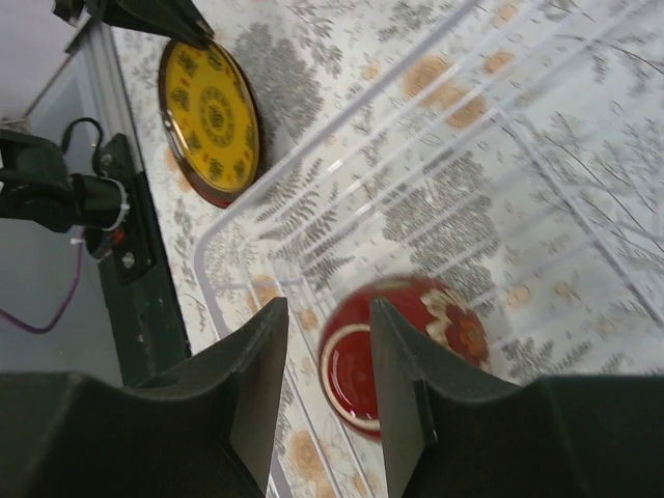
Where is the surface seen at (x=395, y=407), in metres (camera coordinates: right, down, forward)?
(0.014, 0.034, 0.090)

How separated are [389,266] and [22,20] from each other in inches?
25.21

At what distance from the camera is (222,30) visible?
0.454 m

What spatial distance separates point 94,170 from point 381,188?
0.420m

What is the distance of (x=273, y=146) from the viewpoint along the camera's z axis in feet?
1.311

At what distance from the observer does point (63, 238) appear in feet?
1.993

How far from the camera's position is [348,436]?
1.091ft

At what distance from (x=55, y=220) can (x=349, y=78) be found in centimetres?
34.7

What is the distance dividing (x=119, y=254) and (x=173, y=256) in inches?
4.00

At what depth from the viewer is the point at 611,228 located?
250 millimetres

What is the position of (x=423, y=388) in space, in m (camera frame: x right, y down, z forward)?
(0.016, 0.023, 0.070)

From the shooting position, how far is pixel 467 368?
8.4cm

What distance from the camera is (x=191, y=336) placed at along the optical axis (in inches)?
17.24

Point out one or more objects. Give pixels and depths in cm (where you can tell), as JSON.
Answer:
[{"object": "rack", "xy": [240, 213]}, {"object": "red bowl", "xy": [440, 324], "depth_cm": 23.5}]

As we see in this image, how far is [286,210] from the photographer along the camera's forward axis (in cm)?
38.4

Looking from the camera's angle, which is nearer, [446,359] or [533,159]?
[446,359]

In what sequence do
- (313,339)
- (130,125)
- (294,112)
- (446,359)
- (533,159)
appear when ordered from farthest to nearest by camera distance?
(130,125) > (294,112) > (313,339) > (533,159) > (446,359)

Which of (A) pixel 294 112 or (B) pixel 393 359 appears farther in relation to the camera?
(A) pixel 294 112
